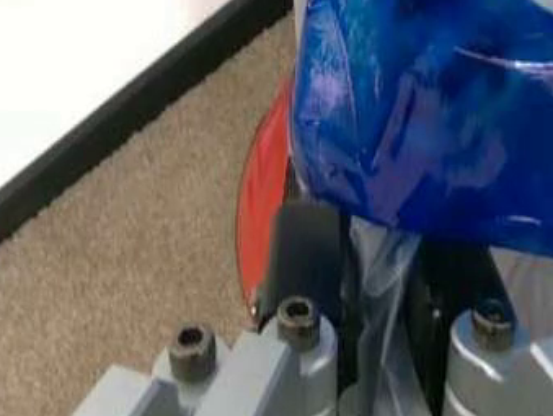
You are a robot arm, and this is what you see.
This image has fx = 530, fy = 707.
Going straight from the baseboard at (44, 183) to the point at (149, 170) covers 106 millimetres.
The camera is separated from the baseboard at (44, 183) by 556 millimetres.
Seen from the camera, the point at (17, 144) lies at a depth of 518 millimetres.
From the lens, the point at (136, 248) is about 537 millimetres away.
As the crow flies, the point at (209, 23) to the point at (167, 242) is 165 millimetres.
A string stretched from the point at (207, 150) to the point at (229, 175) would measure 32 millimetres.
